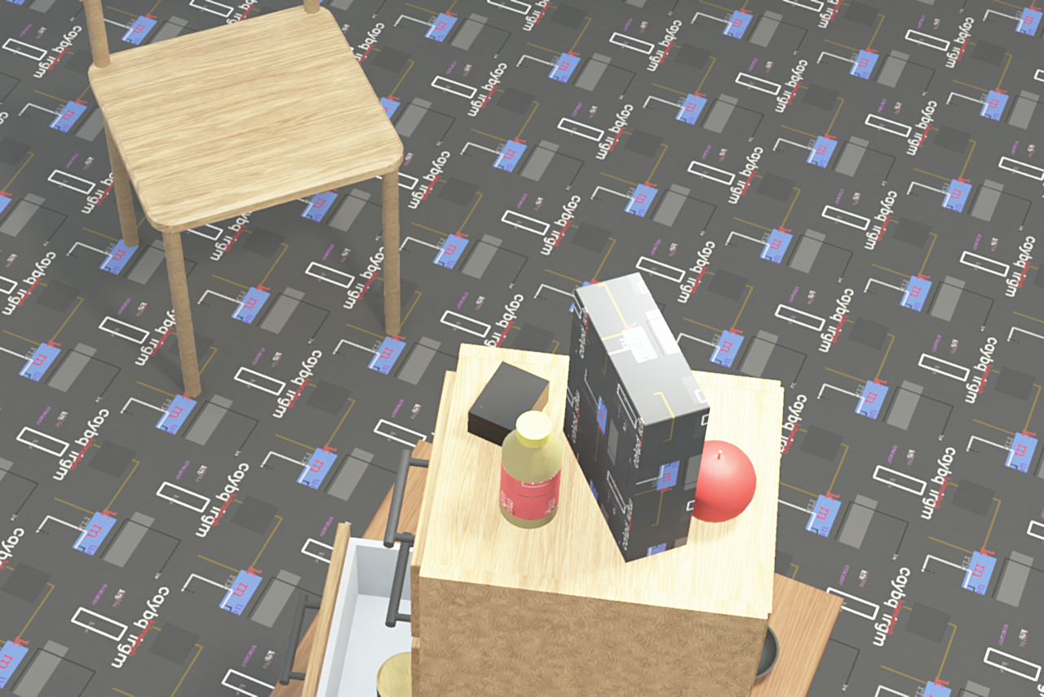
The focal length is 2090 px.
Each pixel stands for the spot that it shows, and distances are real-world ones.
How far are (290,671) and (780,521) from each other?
5.123ft

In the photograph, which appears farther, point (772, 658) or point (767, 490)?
point (772, 658)

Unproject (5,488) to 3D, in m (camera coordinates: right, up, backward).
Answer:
(-0.883, -0.239, -3.573)

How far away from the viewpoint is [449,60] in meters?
4.277

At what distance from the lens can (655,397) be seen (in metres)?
1.718

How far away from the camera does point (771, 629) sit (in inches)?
97.33

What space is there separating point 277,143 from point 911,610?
1310 millimetres

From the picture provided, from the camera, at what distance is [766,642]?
2.474 m

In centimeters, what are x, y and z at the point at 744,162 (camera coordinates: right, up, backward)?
(43.9, 36.8, -412.6)

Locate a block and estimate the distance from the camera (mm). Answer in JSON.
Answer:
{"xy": [506, 402], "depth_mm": 1926}

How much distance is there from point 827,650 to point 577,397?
1.686 m

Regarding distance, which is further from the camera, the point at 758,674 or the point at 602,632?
the point at 758,674

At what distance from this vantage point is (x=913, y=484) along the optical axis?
364.8 centimetres

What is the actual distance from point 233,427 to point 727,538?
75.65 inches

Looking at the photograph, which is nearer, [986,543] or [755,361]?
[986,543]

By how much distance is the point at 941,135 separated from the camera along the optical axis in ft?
13.754

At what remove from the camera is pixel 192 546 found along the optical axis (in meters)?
3.513

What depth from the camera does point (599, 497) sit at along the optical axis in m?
1.883

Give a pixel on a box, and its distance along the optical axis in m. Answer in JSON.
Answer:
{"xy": [634, 416], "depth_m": 1.720}
